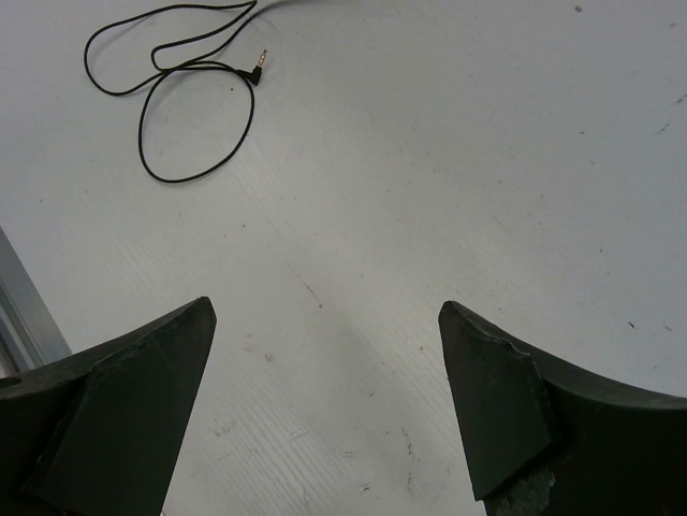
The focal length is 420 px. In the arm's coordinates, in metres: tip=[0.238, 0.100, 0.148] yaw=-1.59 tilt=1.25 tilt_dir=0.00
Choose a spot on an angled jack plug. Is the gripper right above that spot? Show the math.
Angled jack plug: at (259, 73)
Where the gripper would land: (346, 362)
Gap right in the picture ≈ -0.075 m
Gap up in the picture ≈ 0.236 m
Picture right, in the arm's axes = (cos(yaw), sin(yaw)) = (cos(-1.59), sin(-1.59)) = (-0.019, -1.000)
Picture up, in the arm's axes = (-sin(yaw), cos(yaw)) = (1.000, -0.019)
Move = gap right × picture right + gap up × picture up = -0.075 × (-0.019, -1.000) + 0.236 × (1.000, -0.019) = (0.237, 0.071) m
Target = tip + move = (0.238, 0.100) + (0.237, 0.071) = (0.475, 0.171) m
Length of the move = √(0.237² + 0.071²) = 0.247 m
Lined up (within 0.02 m)? 0.247 ≥ 0.02, so no
